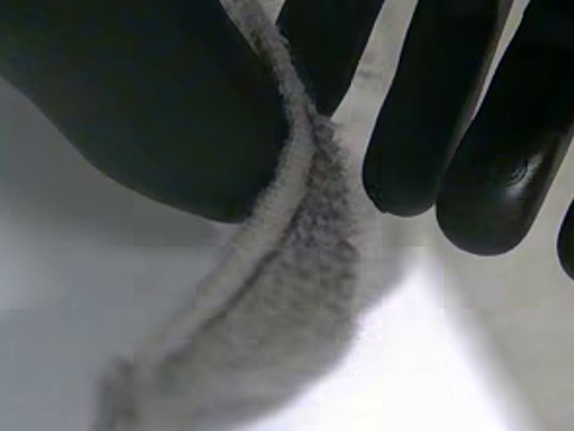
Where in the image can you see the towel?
(268, 298)

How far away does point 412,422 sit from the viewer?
1.552 feet

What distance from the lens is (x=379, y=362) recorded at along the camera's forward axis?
48.0 centimetres

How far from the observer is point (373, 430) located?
0.428 metres

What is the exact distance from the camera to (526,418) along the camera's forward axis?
595 mm

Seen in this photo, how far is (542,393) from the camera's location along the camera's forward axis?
588 mm

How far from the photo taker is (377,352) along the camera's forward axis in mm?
484

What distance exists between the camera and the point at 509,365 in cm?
60.0

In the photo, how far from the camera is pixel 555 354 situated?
58.2 centimetres

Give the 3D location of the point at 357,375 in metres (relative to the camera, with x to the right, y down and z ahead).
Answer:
(0.042, 0.095, 0.448)
